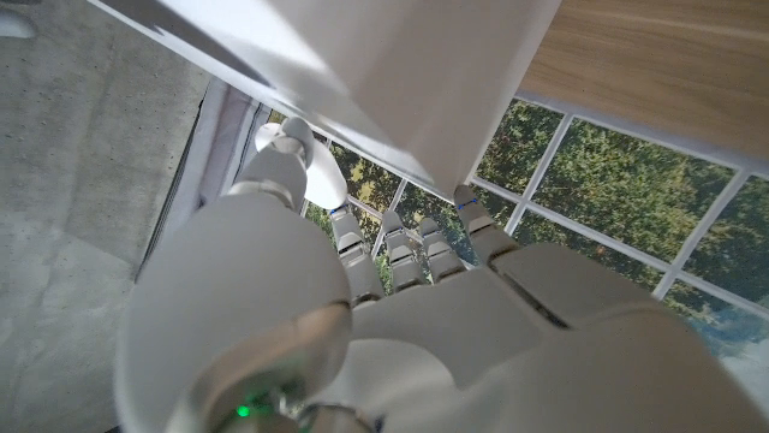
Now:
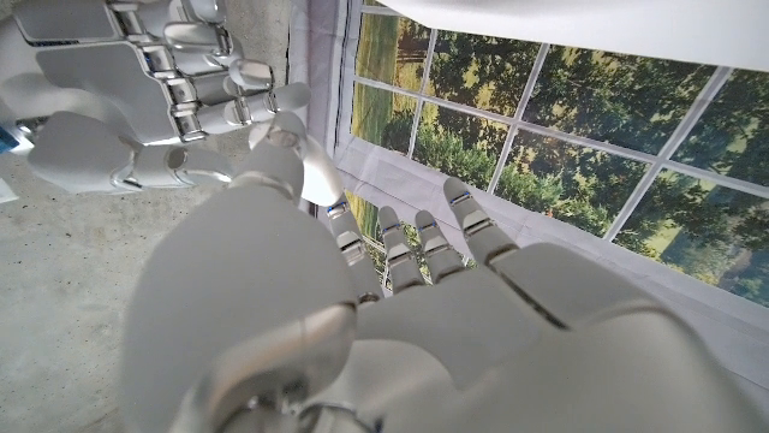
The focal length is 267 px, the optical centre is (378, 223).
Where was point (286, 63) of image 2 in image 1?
[197, 112]
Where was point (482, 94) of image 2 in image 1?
[364, 189]
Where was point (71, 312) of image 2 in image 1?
out of view
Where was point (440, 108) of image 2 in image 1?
hidden
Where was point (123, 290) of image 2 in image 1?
out of view
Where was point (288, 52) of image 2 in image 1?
[202, 104]
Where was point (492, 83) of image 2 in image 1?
[372, 182]
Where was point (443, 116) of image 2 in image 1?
hidden
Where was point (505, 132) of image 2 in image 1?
[378, 226]
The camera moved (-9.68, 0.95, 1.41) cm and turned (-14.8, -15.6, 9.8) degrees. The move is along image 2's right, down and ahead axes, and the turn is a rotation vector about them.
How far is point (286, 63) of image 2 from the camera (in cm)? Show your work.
Same point in image 1: (197, 112)
Lens distortion: small, but non-square pixels can throw off triangulation
Depth by eye ~ 79.9 cm
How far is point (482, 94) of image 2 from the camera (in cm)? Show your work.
Same point in image 1: (364, 189)
Lens distortion: small, but non-square pixels can throw off triangulation
Depth by eye ~ 48.5 cm
